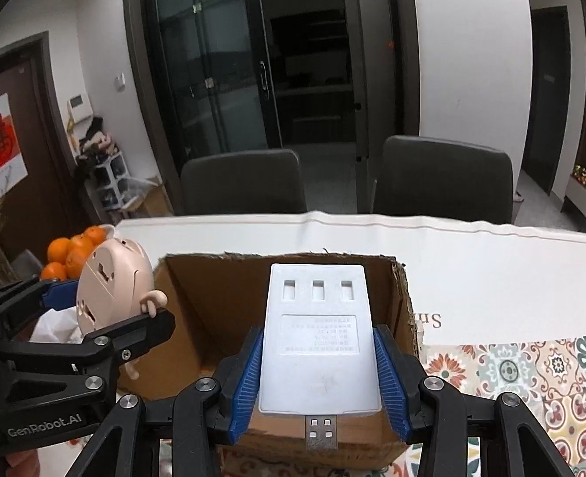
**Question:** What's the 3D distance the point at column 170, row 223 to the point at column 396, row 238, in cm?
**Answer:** The distance from the point at column 170, row 223 to the point at column 396, row 238 is 54.1 centimeters.

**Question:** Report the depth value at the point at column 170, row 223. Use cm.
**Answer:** The camera's distance to the point at column 170, row 223 comes out to 65.5 centimeters.

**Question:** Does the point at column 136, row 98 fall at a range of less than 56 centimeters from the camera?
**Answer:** Nope

